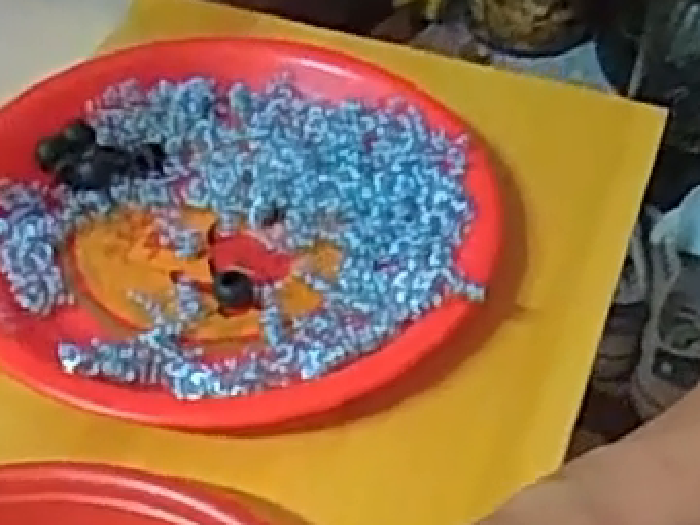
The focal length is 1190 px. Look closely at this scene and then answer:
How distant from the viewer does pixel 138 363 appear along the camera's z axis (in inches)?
17.95

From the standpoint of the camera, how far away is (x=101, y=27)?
677mm

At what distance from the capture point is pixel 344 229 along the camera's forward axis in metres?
0.515

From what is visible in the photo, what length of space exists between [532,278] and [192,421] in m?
0.167

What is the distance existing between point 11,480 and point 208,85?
0.242 metres

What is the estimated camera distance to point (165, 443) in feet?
1.430

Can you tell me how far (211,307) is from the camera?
491 millimetres

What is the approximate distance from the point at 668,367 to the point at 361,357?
23.53 inches

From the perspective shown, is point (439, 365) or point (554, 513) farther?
point (439, 365)

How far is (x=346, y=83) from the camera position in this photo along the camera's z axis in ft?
1.897

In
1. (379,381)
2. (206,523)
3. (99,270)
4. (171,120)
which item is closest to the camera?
(206,523)

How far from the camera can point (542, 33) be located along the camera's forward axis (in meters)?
1.443

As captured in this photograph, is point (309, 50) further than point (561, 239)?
Yes

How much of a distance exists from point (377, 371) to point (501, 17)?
106.3 cm

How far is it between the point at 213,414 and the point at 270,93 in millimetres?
200

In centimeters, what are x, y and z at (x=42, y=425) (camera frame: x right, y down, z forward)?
(-11.3, 6.0, 43.5)

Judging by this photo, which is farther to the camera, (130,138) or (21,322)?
(130,138)

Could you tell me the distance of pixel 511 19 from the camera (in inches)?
56.73

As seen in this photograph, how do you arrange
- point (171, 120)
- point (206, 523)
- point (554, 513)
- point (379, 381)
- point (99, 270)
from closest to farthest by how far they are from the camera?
1. point (554, 513)
2. point (206, 523)
3. point (379, 381)
4. point (99, 270)
5. point (171, 120)

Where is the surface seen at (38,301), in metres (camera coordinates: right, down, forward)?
(-0.126, 0.016, 0.485)

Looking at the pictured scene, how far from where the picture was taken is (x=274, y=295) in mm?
491

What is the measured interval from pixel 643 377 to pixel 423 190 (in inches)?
21.04

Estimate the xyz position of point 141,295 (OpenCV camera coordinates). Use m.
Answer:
(-0.085, 0.014, 0.486)
